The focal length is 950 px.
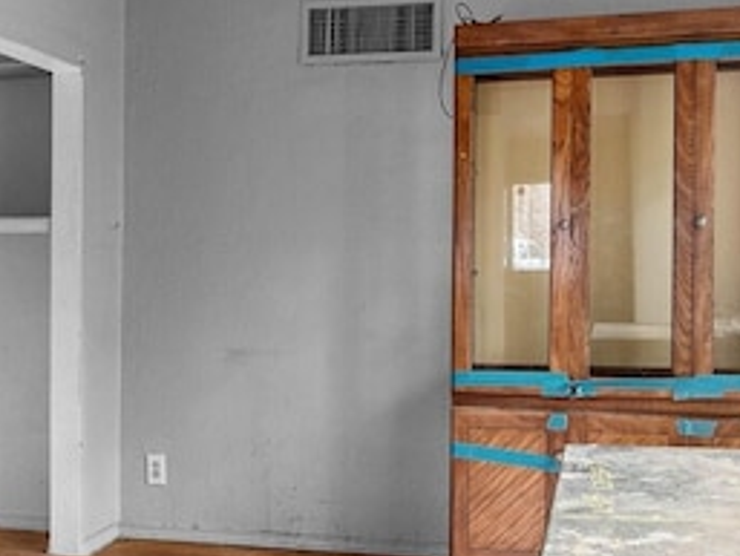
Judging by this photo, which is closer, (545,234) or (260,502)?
(545,234)

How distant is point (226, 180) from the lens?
4.04m

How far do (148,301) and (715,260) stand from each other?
2.34 m

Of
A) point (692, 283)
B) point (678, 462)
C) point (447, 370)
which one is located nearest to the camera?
point (678, 462)

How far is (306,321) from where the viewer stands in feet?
13.0

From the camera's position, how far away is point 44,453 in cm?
429

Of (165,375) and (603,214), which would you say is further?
(165,375)

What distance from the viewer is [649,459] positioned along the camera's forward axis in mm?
1947

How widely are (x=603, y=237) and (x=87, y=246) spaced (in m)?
2.07

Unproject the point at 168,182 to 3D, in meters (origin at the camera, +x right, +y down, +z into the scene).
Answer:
(-0.87, -0.41, 4.11)

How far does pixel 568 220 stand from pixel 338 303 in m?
1.08

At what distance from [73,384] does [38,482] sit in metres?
0.69

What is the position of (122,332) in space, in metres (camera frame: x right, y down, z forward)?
(-1.08, 0.24, 4.17)

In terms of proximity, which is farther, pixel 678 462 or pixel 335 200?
pixel 335 200

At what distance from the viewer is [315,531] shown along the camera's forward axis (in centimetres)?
397

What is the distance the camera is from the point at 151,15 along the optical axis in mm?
4135

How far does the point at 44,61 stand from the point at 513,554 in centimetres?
256

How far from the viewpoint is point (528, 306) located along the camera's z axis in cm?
339

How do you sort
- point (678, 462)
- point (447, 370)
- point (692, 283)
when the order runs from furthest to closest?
point (447, 370)
point (692, 283)
point (678, 462)

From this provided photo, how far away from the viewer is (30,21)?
350 cm

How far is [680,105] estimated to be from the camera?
318 cm

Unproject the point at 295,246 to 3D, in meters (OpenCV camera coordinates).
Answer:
(-0.31, -0.13, 3.97)

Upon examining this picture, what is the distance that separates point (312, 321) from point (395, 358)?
385 millimetres
